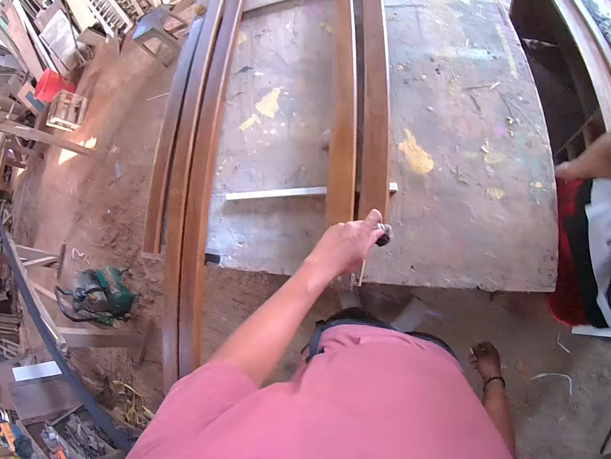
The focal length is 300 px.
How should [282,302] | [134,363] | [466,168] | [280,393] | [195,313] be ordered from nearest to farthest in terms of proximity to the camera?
1. [280,393]
2. [282,302]
3. [466,168]
4. [195,313]
5. [134,363]

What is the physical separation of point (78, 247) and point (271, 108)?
8.474ft

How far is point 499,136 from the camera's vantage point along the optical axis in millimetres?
576

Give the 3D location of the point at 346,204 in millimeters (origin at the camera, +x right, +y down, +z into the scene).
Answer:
(90, -56, 643)

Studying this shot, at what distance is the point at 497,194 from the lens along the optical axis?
1.877ft

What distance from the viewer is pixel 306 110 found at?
0.744m

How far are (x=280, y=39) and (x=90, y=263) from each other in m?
2.386

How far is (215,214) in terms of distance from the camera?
80.1 cm

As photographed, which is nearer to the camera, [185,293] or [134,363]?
[185,293]

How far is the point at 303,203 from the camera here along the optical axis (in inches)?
28.70

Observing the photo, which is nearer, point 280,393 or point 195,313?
point 280,393

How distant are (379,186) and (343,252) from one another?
206mm

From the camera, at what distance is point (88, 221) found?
7.203 feet

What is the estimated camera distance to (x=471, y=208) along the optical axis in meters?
0.592

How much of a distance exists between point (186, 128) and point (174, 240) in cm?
34.5

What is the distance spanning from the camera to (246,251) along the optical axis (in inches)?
29.57

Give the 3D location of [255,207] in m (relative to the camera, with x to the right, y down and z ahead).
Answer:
(-0.131, -0.059, 0.767)

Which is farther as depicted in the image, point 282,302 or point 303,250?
point 303,250

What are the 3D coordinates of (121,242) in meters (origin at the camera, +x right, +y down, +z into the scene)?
(-1.413, 0.090, 1.957)

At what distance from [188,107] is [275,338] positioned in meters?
0.748

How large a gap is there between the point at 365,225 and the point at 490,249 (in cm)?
31.7

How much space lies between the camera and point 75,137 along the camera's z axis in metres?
2.694

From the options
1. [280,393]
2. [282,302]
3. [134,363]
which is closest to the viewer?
[280,393]
